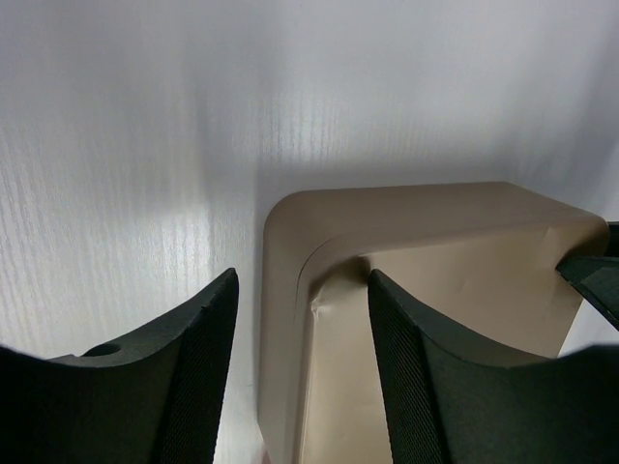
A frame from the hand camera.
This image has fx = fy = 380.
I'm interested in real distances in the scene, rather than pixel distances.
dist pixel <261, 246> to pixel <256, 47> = 9.5 centimetres
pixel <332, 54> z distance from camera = 17.2 centimetres
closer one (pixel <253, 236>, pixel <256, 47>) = pixel <256, 47>
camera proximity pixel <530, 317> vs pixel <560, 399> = pixel <560, 399>
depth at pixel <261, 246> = 20.0 centimetres
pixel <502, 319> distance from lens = 19.9 centimetres
